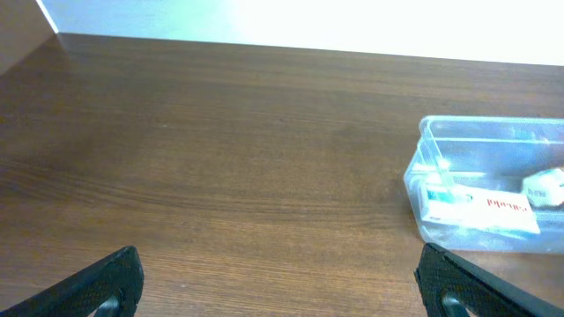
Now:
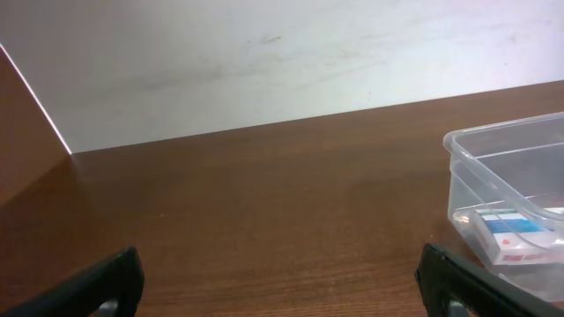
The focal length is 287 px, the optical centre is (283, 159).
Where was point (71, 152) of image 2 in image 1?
[57, 31]
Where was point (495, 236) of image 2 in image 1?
[430, 202]
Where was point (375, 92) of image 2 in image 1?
[380, 37]
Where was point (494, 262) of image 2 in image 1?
[423, 218]
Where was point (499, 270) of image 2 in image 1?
[423, 224]
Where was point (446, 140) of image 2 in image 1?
[422, 123]
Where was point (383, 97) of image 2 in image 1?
[385, 44]
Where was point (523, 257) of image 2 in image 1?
[441, 219]
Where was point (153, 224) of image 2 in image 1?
[156, 134]
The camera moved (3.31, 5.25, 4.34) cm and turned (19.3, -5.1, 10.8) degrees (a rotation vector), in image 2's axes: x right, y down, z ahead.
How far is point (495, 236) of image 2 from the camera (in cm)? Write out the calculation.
Match in image 1: (430, 202)
Lens distortion: small
Corrected for the turn = (430, 202) rotated by (-19.3, 5.1, -10.8) degrees = (498, 278)
Disparity in y = 278 - 236 = 42 px
Pixels from centre = 278 - 159 = 119 px
Depth = (focal length * move down - pixels from centre * move ahead) / disparity = (287 * 5.25 - 119 * 4.34) / 42 = (1506.75 - 516.46) / 42 = 990.29 / 42 = 23.6 cm
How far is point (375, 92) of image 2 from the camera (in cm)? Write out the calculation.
Match in image 1: (380, 37)
Lens distortion: small
Corrected for the turn = (380, 37) rotated by (-19.3, 5.1, -10.8) degrees = (385, 121)
Disparity in y = 121 - 92 = 29 px
Pixels from centre = 121 - 159 = -38 px
Depth = (focal length * move down - pixels from centre * move ahead) / disparity = (287 * 5.25 - (-38) * 4.34) / 29 = (1506.75 - (-164.92)) / 29 = 1671.67 / 29 = 57.6 cm
